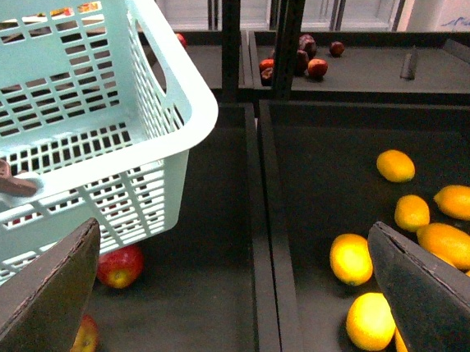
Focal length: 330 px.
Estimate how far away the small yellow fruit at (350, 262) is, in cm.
51.7
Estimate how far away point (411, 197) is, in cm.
63.1
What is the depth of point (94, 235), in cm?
9.6
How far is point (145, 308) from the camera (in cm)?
49.5
